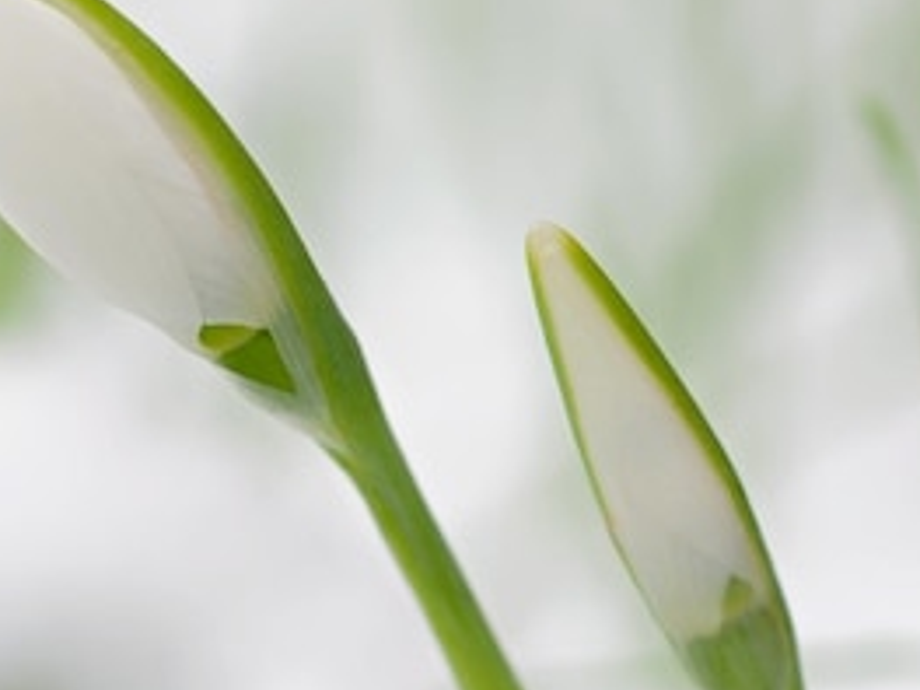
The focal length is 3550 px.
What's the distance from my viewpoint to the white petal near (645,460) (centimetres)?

Roughly 16.8 centimetres.

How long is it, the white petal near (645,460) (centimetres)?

I'd say 2.0 centimetres.

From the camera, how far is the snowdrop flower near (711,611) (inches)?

The snowdrop flower near (711,611) sits about 6.8 inches away.

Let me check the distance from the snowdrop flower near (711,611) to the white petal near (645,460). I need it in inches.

0.3 inches

